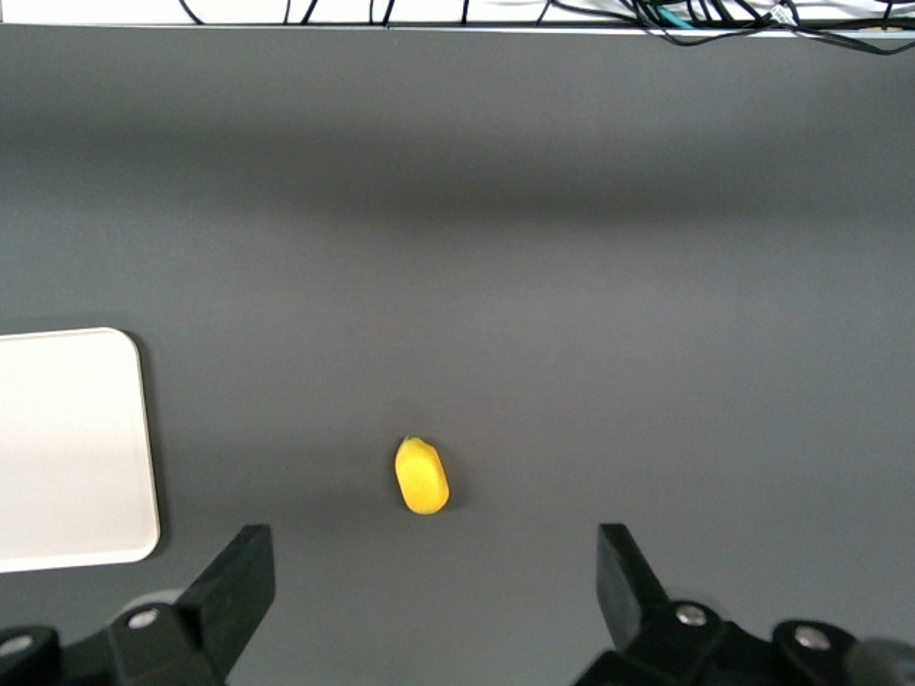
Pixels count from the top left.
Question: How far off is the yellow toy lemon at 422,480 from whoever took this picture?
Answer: 57.1 cm.

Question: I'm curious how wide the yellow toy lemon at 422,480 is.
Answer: 4.8 cm.

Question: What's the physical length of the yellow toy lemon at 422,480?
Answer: 8.3 cm.

